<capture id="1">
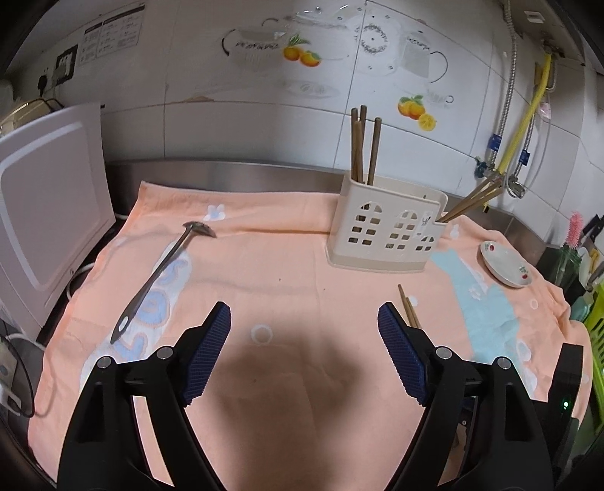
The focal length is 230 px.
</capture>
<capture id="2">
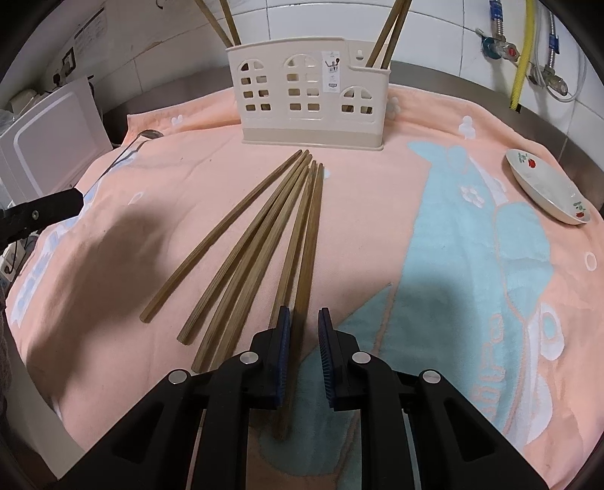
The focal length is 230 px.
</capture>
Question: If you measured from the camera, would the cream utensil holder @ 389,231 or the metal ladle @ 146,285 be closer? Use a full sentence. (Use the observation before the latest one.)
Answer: In the comparison between the cream utensil holder @ 389,231 and the metal ladle @ 146,285, the closer to the camera is the metal ladle.

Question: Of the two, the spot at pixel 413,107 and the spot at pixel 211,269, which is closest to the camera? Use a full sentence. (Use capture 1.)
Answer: In the comparison between the spot at pixel 413,107 and the spot at pixel 211,269, the closer to the camera is the spot at pixel 211,269.

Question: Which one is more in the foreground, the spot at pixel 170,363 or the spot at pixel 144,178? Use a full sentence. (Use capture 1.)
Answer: The nearer to the camera, of the spot at pixel 170,363 and the spot at pixel 144,178, is the spot at pixel 170,363.

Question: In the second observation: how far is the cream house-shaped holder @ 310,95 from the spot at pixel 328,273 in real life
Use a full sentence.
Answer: The Euclidean distance from the spot at pixel 328,273 to the cream house-shaped holder @ 310,95 measures 20.8 centimeters.

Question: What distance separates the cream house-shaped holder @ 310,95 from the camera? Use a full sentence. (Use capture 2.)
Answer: The distance between the lens and the cream house-shaped holder @ 310,95 is 21.9 centimeters.

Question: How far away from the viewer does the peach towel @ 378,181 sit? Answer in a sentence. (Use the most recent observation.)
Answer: The distance from the camera to the peach towel @ 378,181 comes out to 21.7 centimeters.

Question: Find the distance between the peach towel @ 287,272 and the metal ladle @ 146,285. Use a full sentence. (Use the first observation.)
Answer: The peach towel @ 287,272 and the metal ladle @ 146,285 sit about 20.2 centimeters from each other.

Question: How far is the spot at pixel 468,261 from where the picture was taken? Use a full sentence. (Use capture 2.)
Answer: Seen from the camera, the spot at pixel 468,261 lies at a depth of 14.7 centimeters.

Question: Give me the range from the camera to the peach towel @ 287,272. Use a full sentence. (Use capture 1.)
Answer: From where the picture was taken, the peach towel @ 287,272 is about 34.1 centimeters away.

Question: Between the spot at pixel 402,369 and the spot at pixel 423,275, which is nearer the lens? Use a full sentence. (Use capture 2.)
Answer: Comparing how far the spot at pixel 423,275 and the spot at pixel 402,369 are from the camera, the nearer is the spot at pixel 402,369.

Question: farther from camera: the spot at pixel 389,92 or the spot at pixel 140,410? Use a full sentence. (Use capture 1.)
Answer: Between the spot at pixel 389,92 and the spot at pixel 140,410, the more distant from the lens is the spot at pixel 389,92.

